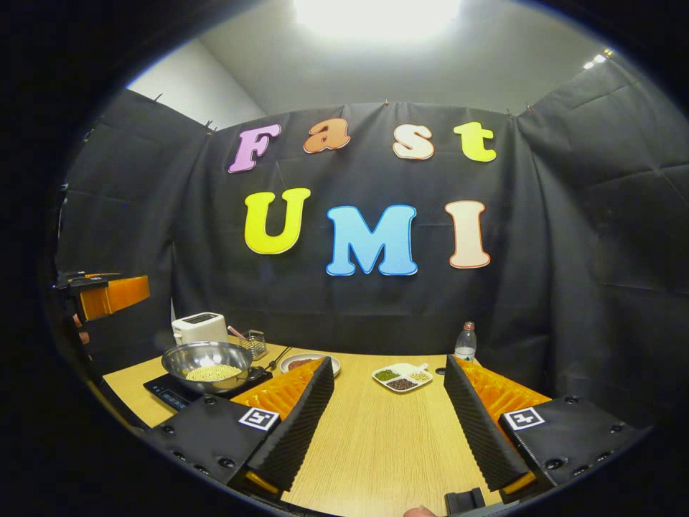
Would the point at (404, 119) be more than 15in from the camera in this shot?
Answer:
yes
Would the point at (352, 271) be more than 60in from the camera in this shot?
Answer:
no
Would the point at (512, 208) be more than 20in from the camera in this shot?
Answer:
yes
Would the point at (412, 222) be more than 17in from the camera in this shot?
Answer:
yes
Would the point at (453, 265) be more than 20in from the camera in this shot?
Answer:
yes
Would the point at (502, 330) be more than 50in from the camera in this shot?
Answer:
no
